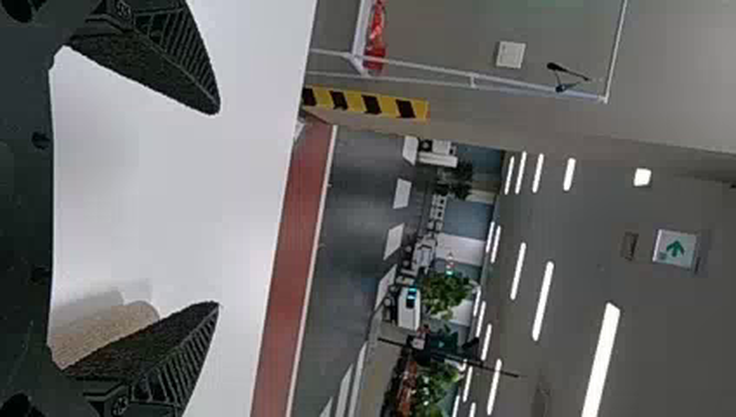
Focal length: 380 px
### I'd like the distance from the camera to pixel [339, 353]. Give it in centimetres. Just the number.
476.0

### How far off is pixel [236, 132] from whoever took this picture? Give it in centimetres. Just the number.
37.5

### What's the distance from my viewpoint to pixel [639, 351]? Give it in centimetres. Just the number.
301.4

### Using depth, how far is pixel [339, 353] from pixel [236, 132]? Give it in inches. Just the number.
188.9

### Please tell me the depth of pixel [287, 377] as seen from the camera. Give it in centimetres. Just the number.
315.7

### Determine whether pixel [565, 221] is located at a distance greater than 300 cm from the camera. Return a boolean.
True

